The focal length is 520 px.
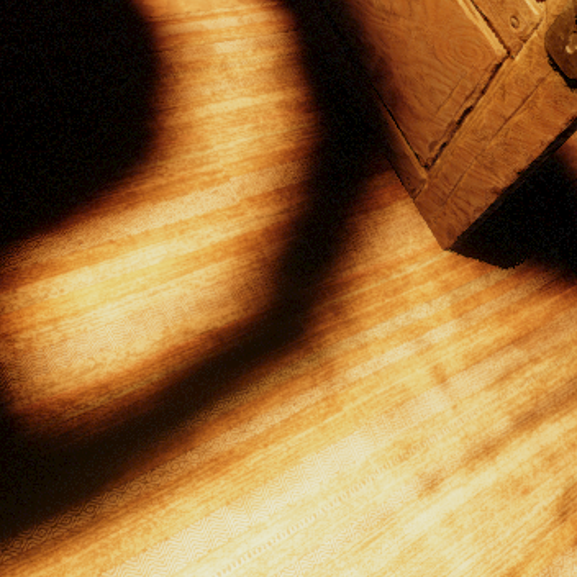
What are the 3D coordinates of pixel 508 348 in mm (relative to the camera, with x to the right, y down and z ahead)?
(822, 220, 1866)

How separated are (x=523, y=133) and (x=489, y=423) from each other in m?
0.98

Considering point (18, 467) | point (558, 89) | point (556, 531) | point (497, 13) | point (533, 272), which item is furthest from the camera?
point (533, 272)

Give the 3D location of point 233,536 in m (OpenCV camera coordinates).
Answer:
(-0.14, 0.68, 1.54)

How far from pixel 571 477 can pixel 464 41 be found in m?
1.48

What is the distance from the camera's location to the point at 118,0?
7.29 feet

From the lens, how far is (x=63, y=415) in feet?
5.27

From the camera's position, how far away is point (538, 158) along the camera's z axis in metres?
1.39

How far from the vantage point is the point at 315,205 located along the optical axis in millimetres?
1973

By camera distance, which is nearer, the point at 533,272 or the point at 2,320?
the point at 2,320

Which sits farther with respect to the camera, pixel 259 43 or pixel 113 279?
pixel 259 43

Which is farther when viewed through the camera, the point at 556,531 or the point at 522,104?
the point at 556,531

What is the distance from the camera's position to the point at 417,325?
1847mm

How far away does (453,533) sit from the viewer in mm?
1617

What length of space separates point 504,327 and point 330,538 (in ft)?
3.11

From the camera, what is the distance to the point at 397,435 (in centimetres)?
170

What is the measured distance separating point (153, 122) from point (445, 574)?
71.3 inches

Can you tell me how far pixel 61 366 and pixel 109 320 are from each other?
177 mm

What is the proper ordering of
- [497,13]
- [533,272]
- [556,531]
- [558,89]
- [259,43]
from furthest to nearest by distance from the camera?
[259,43] → [533,272] → [556,531] → [497,13] → [558,89]

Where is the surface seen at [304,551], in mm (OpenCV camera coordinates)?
(56, 737, 1550)

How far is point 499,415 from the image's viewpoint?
1.77 m

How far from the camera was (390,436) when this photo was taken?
1698 mm

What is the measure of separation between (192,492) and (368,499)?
0.51 meters
